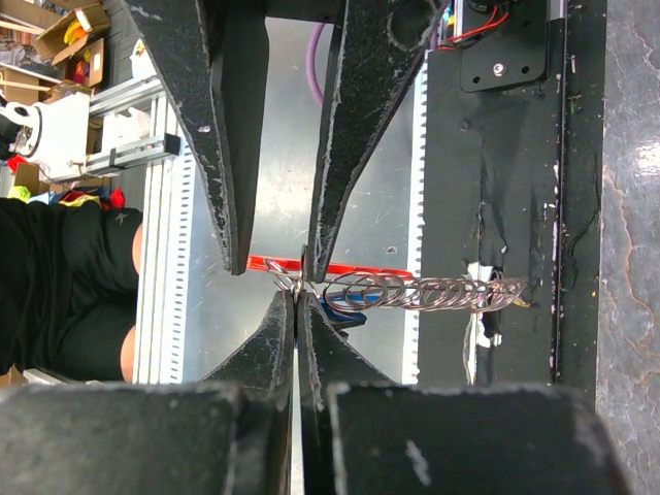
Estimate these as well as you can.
The spot at (106, 185) closer than the spot at (203, 446)? (Y/N)
N.
The spot at (3, 291) — depth in cm?
Approximately 78.5 cm.
Okay, the spot at (160, 258) versus the spot at (599, 366): which one's closer to the camera?
The spot at (599, 366).
camera to the spot at (606, 178) distance pls
Use cm.
Approximately 35.2 cm.
How far into the scene is the spot at (96, 204), counting from the camera in cm?
Approximately 88.0 cm.
Distance from the spot at (96, 204) to the spot at (606, 178) in cm?
Approximately 87.1 cm.
